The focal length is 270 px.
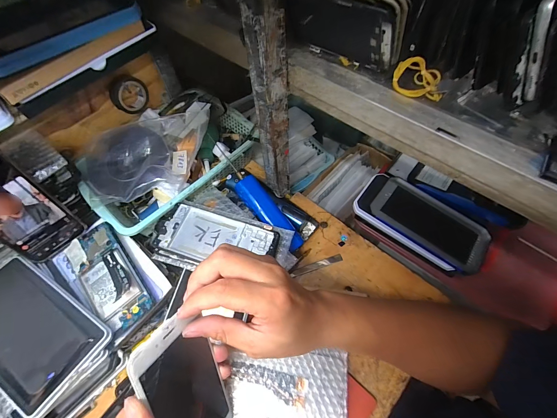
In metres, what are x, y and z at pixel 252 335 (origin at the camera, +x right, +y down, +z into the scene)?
(-0.022, 0.108, 0.227)

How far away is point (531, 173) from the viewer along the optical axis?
0.198 m

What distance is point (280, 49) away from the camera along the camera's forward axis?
0.265 metres

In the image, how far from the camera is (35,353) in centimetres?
30.9

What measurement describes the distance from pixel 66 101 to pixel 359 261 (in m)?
0.486

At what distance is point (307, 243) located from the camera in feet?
1.414

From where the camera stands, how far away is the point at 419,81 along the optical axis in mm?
255

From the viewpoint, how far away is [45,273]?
36.4cm

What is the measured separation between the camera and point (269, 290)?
0.692ft

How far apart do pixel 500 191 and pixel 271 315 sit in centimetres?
21.4

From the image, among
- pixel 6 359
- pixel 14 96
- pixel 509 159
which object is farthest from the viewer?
pixel 6 359

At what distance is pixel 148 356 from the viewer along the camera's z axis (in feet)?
0.640

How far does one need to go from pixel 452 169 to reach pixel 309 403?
0.939 ft

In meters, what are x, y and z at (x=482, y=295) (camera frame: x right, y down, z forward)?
(0.298, 0.126, 0.389)

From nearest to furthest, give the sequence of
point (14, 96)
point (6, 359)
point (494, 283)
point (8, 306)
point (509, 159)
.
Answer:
point (509, 159) < point (14, 96) < point (6, 359) < point (8, 306) < point (494, 283)

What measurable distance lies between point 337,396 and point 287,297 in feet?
0.592

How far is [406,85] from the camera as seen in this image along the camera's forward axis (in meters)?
0.262

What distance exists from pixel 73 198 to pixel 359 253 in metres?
0.443

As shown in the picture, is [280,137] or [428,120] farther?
[280,137]

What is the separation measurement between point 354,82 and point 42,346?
1.493 feet

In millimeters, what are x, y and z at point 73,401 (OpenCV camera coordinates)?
(-258, 241, 335)

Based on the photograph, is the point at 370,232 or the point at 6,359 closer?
the point at 6,359
